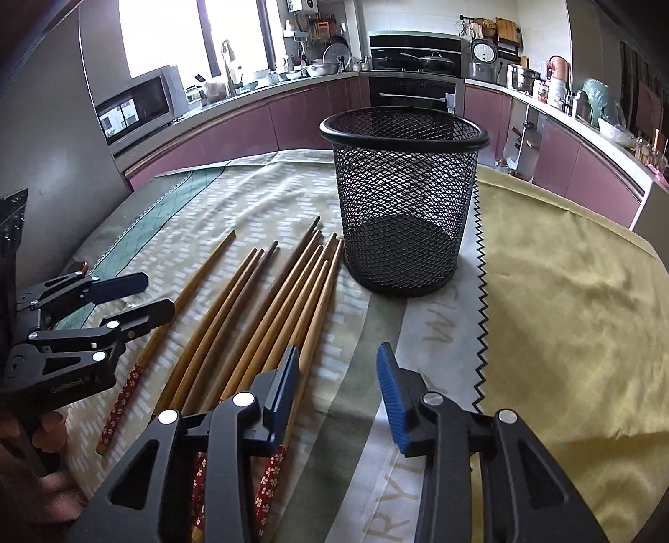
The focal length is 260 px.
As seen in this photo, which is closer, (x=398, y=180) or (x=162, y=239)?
(x=398, y=180)

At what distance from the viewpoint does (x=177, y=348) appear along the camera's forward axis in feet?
0.494

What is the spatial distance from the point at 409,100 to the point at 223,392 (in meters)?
2.443

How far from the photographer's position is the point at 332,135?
102 millimetres

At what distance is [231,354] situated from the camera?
14.1cm

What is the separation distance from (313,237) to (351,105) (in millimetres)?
2186

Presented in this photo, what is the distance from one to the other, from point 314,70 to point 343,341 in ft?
6.295

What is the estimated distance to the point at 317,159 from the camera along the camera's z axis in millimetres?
303

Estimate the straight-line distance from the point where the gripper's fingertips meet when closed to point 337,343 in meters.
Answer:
0.015

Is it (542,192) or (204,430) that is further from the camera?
(542,192)

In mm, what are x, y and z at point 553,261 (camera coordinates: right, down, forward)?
(184, -23, 158)

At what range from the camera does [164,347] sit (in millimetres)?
152

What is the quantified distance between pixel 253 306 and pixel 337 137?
117 mm

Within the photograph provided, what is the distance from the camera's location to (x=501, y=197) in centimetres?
21.7

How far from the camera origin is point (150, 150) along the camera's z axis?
512 mm

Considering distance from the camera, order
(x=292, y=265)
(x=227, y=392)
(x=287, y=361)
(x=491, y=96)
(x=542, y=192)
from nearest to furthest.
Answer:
(x=287, y=361) → (x=227, y=392) → (x=292, y=265) → (x=542, y=192) → (x=491, y=96)

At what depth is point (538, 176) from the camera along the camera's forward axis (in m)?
0.900

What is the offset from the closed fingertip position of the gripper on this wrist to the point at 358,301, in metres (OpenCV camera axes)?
(0.013, -0.029, 0.030)

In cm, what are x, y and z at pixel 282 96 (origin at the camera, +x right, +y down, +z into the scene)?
(-26.3, -95.0, 98.3)

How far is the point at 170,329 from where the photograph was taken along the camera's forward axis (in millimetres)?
162

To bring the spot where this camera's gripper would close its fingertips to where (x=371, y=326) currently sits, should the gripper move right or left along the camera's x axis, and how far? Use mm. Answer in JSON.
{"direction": "right", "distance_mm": 20}

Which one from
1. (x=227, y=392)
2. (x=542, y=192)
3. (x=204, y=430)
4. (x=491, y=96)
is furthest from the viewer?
(x=491, y=96)

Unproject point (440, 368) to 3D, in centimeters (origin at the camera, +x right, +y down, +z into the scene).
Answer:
(5.5, 4.2, 12.4)

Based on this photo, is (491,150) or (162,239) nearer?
(162,239)

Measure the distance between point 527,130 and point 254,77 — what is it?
6.096 feet

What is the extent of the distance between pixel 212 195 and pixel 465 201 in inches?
11.86

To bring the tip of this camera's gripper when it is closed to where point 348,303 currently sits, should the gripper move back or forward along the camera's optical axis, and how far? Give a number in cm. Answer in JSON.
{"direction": "forward", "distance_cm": 3.0}
